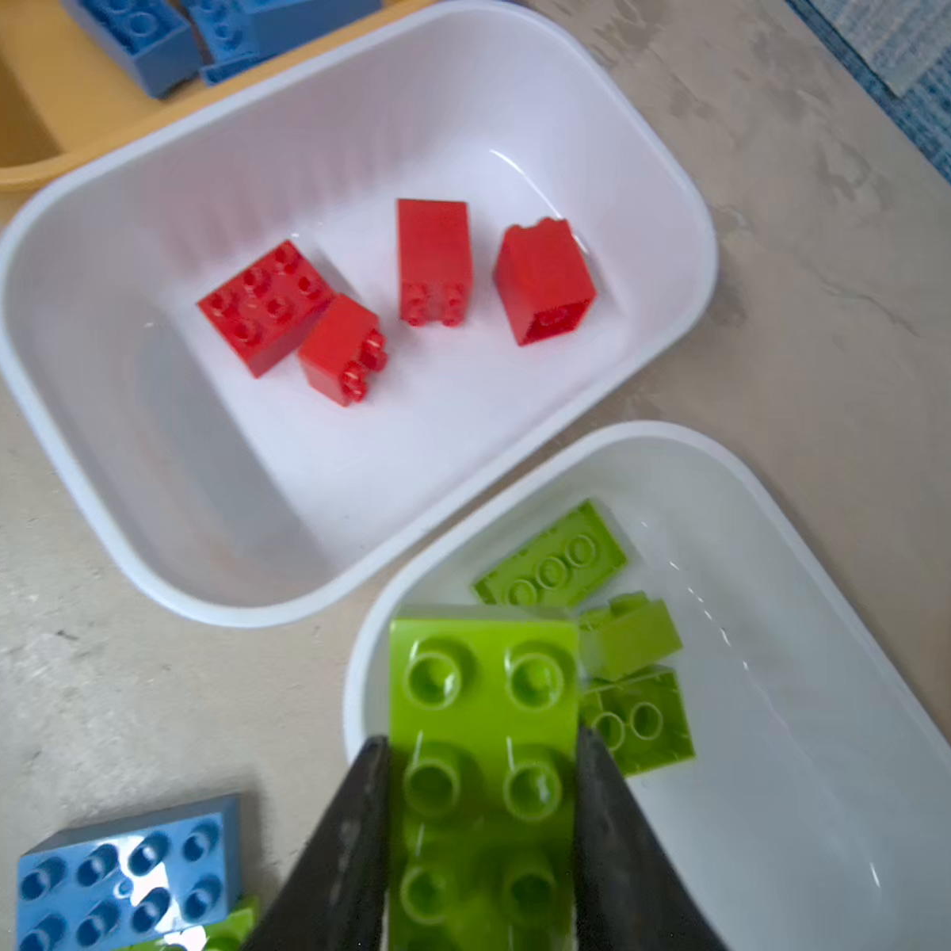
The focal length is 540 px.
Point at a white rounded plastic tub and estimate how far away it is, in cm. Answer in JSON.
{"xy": [248, 493], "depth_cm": 22.7}
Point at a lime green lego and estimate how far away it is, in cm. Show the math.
Position in the image: (570, 559)
Endpoints: (528, 541), (576, 606)
Apparent size = √((576 - 528)² + (606 - 541)²) = 81 px
Real size ≈ 3.2 cm
Depth = focal length · real size / apparent size = 540 · 3.2 / 81 = 21.3 cm
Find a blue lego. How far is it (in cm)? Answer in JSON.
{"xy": [121, 883], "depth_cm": 17.6}
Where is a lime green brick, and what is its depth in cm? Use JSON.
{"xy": [634, 711], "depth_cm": 20.6}
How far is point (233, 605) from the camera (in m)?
0.162
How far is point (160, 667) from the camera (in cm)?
20.9
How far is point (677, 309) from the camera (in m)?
0.215
